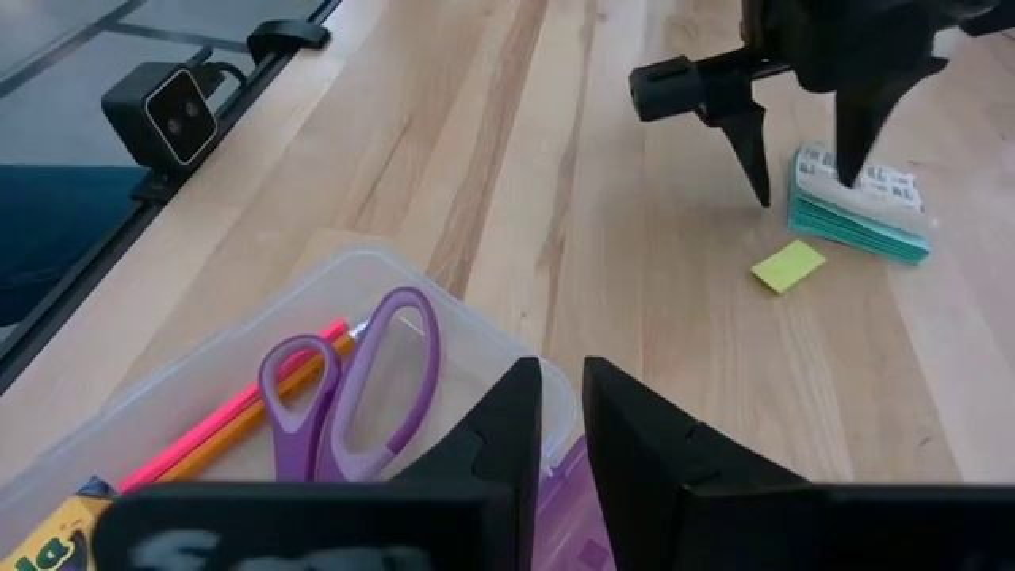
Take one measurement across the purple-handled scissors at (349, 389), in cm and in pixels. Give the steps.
True size: about 7.1 cm
Opposite edges: (267, 405), (437, 373)
Size in pixels = sqrt((437 - 267)^2 + (405 - 373)^2) = 173 px
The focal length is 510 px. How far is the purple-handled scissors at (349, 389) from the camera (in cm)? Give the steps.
Distance = focal length * true size / size in pixels = 510 * 7.1 / 173 = 20.9 cm
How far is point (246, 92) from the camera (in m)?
0.366
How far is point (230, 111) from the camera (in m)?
0.349
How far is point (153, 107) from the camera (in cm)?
27.6
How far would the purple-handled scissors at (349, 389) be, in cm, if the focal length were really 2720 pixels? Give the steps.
Distance = focal length * true size / size in pixels = 2720 * 7.1 / 173 = 111.6 cm
